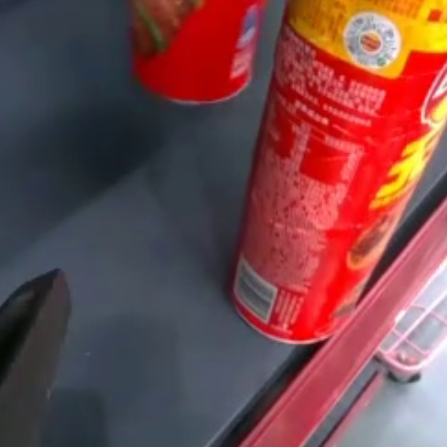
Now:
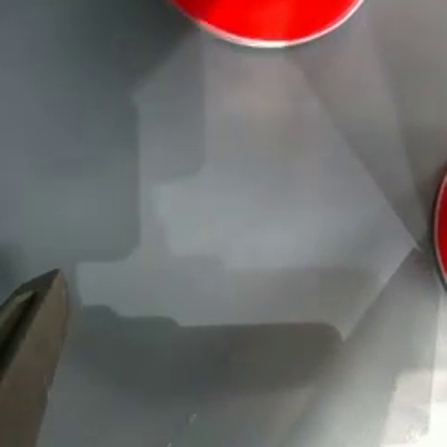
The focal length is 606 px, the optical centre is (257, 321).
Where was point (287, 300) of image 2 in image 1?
[159, 293]
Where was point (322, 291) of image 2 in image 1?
[179, 290]
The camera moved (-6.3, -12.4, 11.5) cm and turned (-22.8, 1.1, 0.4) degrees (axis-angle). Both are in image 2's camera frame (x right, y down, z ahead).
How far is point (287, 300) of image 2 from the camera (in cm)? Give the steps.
In image 1: (159, 293)
Lens distortion: small
Without the rotation = (159, 293) rotated by (22.8, -1.1, -0.4) degrees = (135, 33)
Parallax in y = 33 − 300 = -267 px
Pixels from centre = 33 − 321 = -288 px
Depth = (focal length × move down − pixels from centre × move ahead) ÷ parallax = (606 × (-12.4) − (-288) × 11.5) ÷ (-267) = (-7514.4 − (-3312)) ÷ (-267) = -4202.4 ÷ (-267) = 15.7 cm
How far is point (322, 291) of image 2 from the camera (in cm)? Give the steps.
In image 1: (179, 290)
Lens distortion: small
Without the rotation = (179, 290) rotated by (22.8, -1.1, -0.4) degrees = (157, 29)
Parallax in y = 29 − 291 = -262 px
Pixels from centre = 29 − 321 = -292 px
Depth = (focal length × move down − pixels from centre × move ahead) ÷ parallax = (606 × (-12.4) − (-292) × 11.5) ÷ (-262) = (-7514.4 − (-3358)) ÷ (-262) = -4156.4 ÷ (-262) = 15.9 cm
